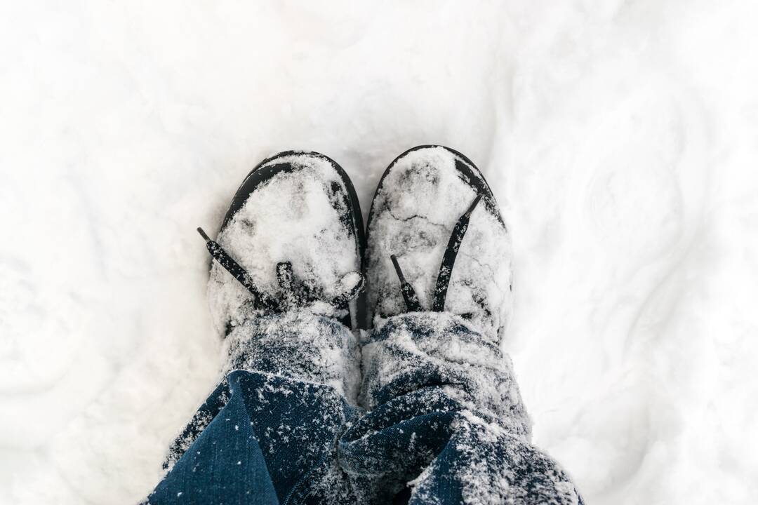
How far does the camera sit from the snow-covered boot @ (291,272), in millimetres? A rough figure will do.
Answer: 512mm
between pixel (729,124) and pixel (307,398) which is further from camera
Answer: Pixel (729,124)
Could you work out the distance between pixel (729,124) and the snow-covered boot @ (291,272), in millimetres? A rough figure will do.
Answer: 364mm
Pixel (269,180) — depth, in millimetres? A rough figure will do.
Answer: 523mm
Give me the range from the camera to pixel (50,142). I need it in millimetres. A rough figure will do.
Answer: 499mm
